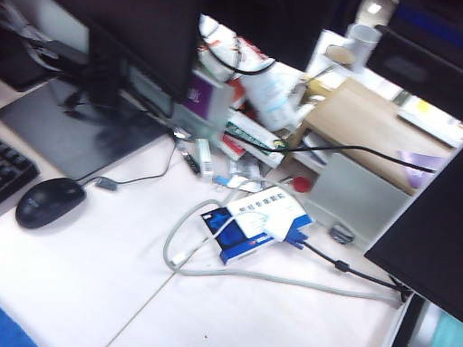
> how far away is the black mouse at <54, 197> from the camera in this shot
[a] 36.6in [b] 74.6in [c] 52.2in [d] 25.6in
d
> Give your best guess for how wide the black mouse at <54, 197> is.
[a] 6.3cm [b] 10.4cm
a
